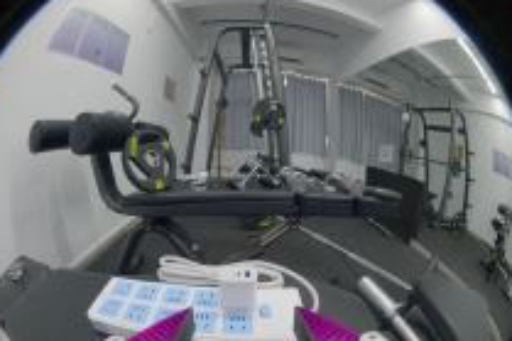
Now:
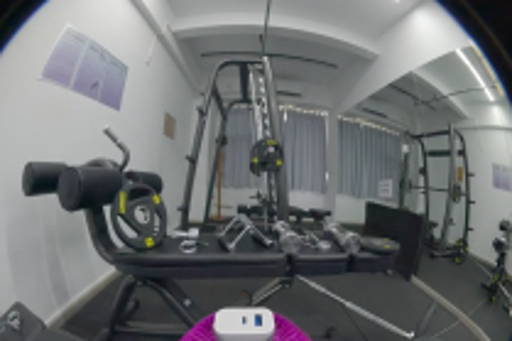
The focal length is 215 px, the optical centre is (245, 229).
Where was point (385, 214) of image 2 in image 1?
[386, 177]
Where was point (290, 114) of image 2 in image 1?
[290, 79]
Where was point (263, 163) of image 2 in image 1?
[265, 121]
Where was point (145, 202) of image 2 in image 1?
[155, 147]
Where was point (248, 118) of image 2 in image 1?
[249, 82]
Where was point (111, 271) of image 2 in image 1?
[115, 230]
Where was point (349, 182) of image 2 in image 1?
[349, 148]
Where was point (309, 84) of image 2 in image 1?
[311, 52]
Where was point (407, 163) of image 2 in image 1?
[408, 134]
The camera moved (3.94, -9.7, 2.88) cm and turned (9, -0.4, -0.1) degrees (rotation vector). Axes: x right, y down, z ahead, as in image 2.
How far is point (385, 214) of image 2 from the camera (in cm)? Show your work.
In image 1: (386, 177)
Lens distortion: too large to triangulate
Estimated depth ≈ 229.6 cm
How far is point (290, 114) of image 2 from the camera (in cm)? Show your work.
In image 1: (290, 79)
Lens distortion: too large to triangulate
Estimated depth ≈ 405.9 cm
